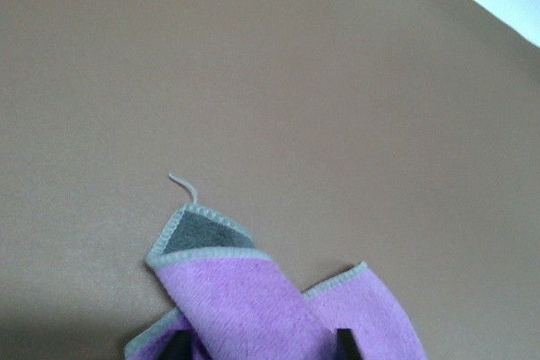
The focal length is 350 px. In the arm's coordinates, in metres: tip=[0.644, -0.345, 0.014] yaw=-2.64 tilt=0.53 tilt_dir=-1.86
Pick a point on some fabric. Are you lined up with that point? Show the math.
Fabric: at (264, 344)
Where the gripper would land: (265, 341)
Offset right in the image ≈ -0.008 m
Offset up in the image ≈ 0.001 m
Image right, in the arm's axes = (cos(yaw), sin(yaw)) = (cos(-2.64), sin(-2.64)) = (-0.877, -0.481)
Image up, in the arm's axes = (-sin(yaw), cos(yaw)) = (0.481, -0.877)
Move = offset right × image right + offset up × image up = -0.008 × (-0.877, -0.481) + 0.001 × (0.481, -0.877) = (0.007, 0.003) m
Goal = tip + move = (0.644, -0.345) + (0.007, 0.003) = (0.651, -0.342) m
Length of the move = √(0.007² + 0.003²) = 0.008 m
Lined up (within 0.02 m)? 0.008 < 0.02, so yes
